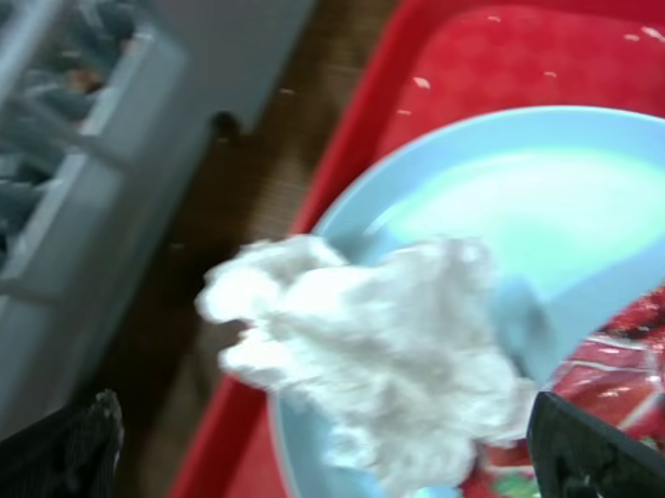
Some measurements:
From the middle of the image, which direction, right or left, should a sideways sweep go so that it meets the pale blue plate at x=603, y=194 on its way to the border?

right

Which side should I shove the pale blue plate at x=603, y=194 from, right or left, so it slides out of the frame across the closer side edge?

left

